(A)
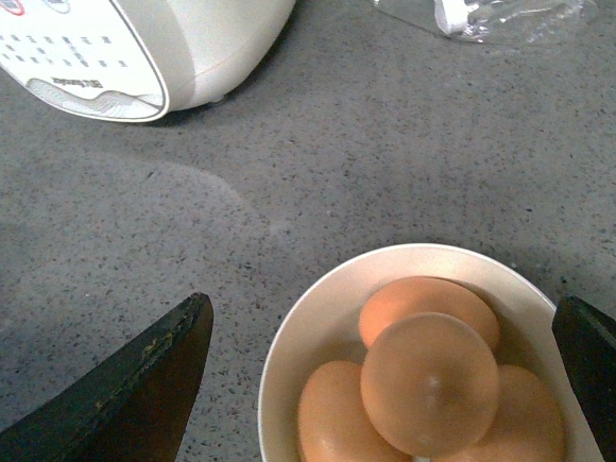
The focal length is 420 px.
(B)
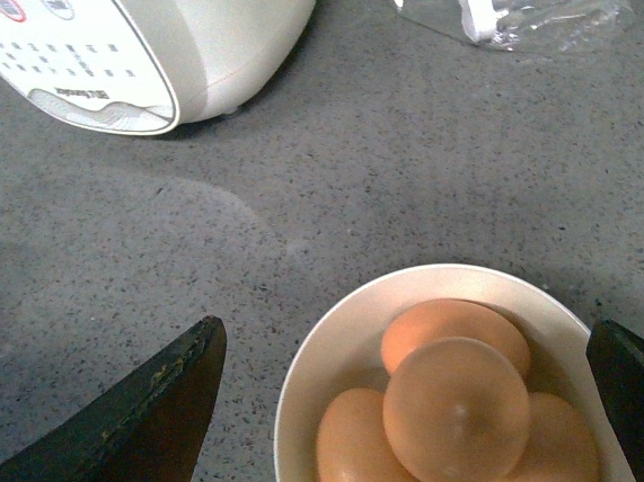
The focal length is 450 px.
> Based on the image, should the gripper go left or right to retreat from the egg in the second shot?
left
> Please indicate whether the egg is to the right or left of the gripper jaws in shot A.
right
